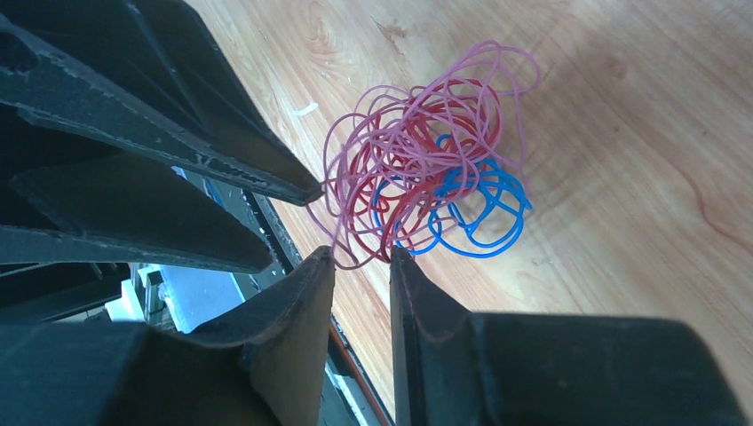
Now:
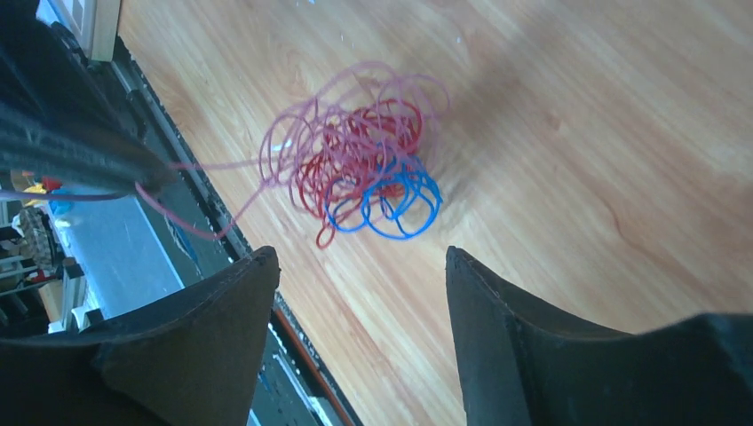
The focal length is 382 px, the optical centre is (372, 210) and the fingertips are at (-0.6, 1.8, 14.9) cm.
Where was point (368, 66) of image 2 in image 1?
[393, 13]
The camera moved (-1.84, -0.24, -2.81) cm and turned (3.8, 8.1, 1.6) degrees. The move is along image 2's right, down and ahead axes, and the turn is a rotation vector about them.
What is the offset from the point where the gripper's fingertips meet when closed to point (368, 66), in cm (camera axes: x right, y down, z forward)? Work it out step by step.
Same point in image 1: (393, 13)
Lens distortion: small
With the camera's turn undone = (393, 13) rotated by (-3.8, -8.1, -1.6) degrees = (334, 44)
Shift in x = 334 − 368 = -34 px
Pixels from centre = 334 − 372 = -38 px
Depth = (focal length × move right − pixels from centre × move ahead) ÷ shift = (382 × (-1.84) − (-38) × (-2.81)) ÷ (-34) = (-702.88 − 106.78) ÷ (-34) = -809.66 ÷ (-34) = 23.8 cm
Right of the camera = (x − centre x) × depth ÷ focal length = (368 − 372) × 23.8 ÷ 382 = -0.2 cm
Down from the camera = (y − centre y) × depth ÷ focal length = (66 − 210) × 23.8 ÷ 382 = -9.0 cm
Offset = (right, down, depth) − fingertips = (-0.2, -9.0, 23.8) − (-0.6, 1.8, 14.9) = (0.4, -10.8, 8.9) cm
Would the fingertips close on that exact spot? no
